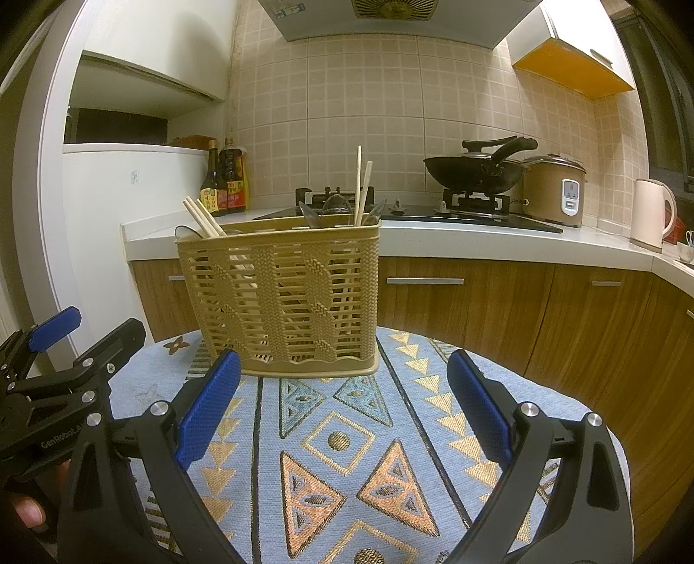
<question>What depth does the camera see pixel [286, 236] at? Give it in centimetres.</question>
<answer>20.0</answer>
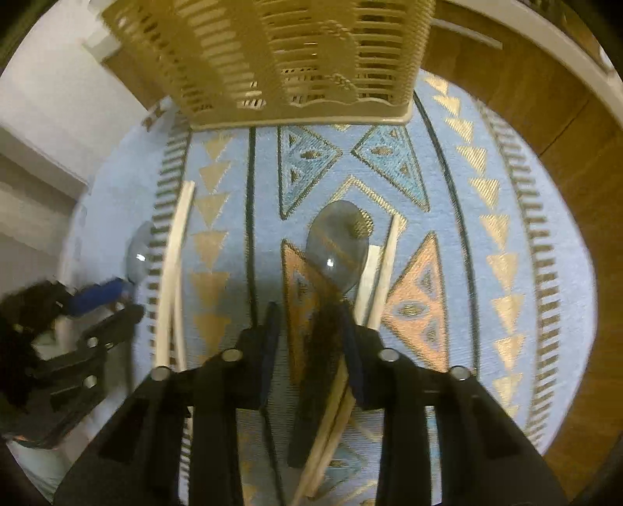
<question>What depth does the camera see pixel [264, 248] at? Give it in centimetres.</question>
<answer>14.3</answer>
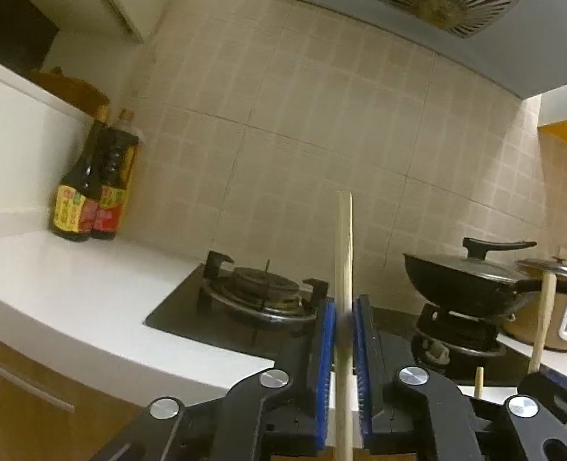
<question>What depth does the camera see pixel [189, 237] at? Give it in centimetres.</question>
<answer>88.2</answer>
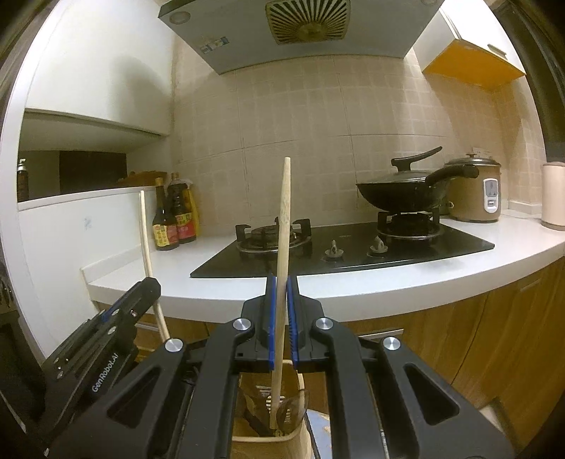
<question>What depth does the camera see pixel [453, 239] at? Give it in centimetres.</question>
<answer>43.6</answer>
